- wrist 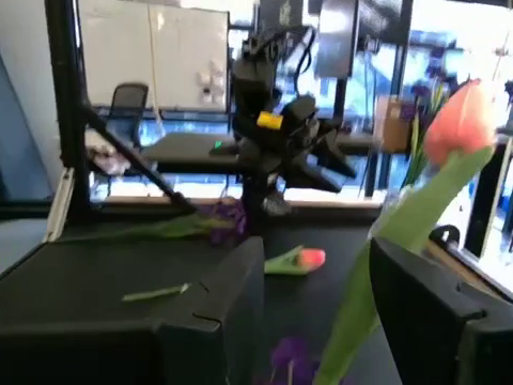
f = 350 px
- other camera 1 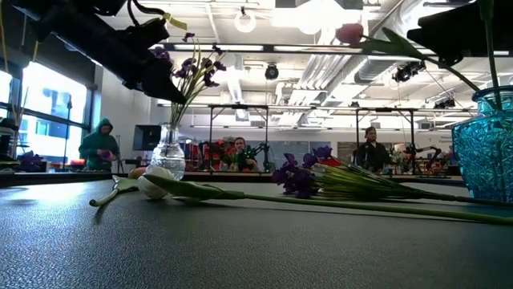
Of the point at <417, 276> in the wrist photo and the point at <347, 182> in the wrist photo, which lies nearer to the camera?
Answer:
the point at <417, 276> in the wrist photo
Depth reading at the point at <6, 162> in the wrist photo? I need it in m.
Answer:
about 2.953 m
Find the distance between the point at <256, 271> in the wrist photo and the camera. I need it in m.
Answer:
about 0.083 m
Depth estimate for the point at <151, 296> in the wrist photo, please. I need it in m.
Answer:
about 0.496 m
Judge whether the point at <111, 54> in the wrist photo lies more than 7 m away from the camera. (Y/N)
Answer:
N
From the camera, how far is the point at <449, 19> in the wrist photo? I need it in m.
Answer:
about 3.197 m
